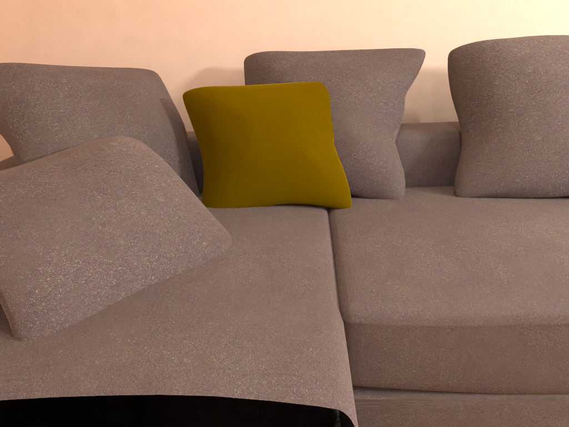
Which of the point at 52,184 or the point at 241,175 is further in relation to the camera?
the point at 241,175

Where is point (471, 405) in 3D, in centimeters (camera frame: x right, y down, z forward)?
(47, 48, 124)

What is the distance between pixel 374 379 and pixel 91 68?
5.00 ft

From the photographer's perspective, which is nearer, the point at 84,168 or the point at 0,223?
the point at 0,223

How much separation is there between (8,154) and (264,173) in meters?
1.61

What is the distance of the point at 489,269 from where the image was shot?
4.18 feet

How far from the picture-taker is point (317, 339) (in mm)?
1043

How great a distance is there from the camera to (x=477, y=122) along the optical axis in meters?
1.85

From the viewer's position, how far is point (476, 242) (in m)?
1.41

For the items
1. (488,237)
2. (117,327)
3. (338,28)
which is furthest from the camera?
(338,28)

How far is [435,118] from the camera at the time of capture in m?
2.42

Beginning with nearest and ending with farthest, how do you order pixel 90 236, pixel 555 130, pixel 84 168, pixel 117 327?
pixel 117 327 < pixel 90 236 < pixel 84 168 < pixel 555 130

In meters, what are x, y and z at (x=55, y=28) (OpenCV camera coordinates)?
(-1.09, -0.88, 2.35)

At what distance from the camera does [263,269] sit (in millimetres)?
1321

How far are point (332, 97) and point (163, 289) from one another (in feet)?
3.45

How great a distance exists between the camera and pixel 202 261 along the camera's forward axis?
4.42 ft

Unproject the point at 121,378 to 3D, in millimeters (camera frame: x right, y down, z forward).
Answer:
(-299, 303, 906)

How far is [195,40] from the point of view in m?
2.34

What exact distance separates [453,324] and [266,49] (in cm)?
165

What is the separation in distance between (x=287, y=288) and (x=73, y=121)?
3.12ft

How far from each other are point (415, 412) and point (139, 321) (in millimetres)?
725

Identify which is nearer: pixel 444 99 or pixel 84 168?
pixel 84 168

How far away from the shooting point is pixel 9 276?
1.06m
